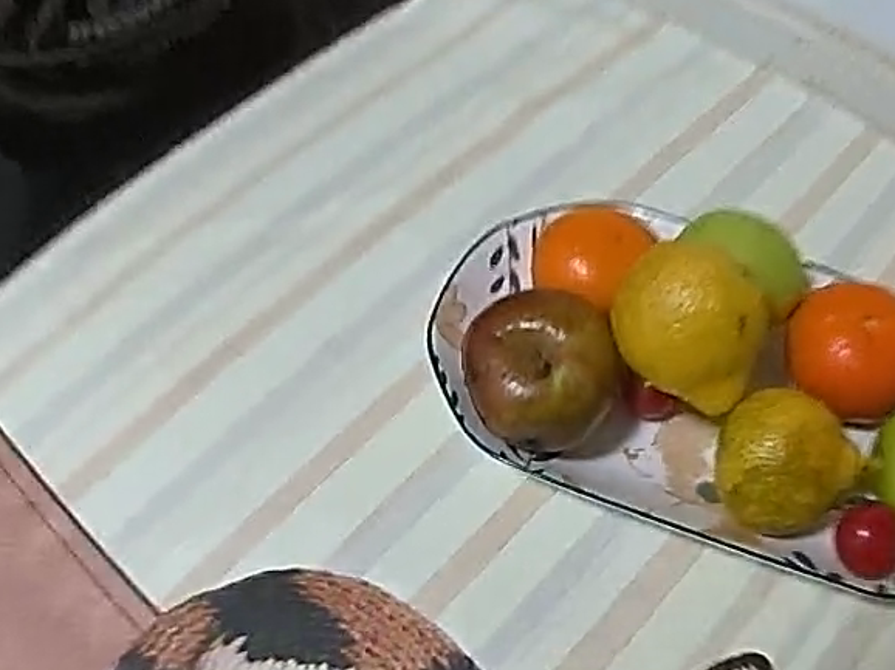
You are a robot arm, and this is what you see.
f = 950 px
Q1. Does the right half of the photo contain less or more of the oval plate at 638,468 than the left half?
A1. more

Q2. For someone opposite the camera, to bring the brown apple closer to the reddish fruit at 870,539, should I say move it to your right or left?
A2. left

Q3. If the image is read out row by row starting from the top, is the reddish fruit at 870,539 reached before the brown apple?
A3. no

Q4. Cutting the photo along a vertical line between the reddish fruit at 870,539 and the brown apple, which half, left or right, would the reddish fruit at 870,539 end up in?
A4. right

